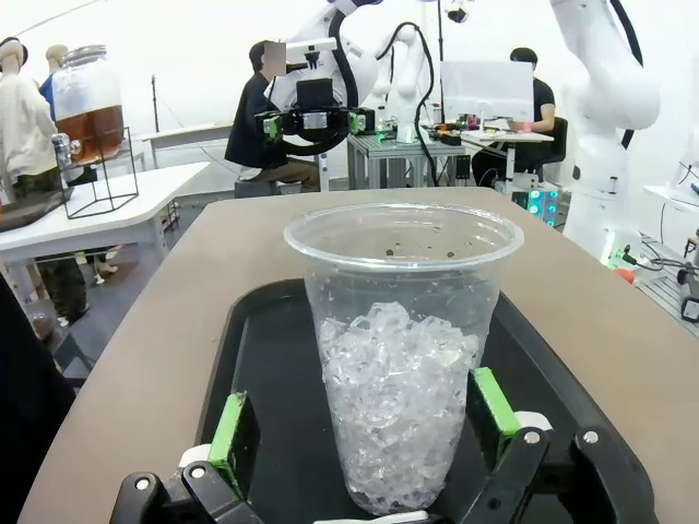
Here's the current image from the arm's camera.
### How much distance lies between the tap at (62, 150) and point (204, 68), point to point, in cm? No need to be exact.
325

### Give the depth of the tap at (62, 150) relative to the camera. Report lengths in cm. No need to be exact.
60

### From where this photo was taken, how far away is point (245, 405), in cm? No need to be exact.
13

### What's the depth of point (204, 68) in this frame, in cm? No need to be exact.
317

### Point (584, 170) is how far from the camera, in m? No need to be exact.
0.64

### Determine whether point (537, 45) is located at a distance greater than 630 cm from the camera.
no

